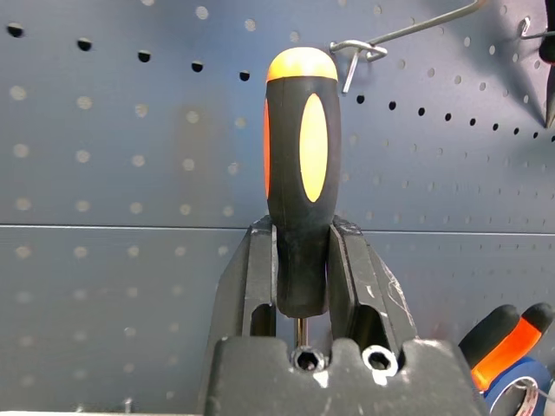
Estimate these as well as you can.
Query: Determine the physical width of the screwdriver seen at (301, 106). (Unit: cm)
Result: 2.4cm
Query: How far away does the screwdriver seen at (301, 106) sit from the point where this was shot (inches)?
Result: 3.9in
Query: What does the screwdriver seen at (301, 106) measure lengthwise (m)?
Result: 0.089m
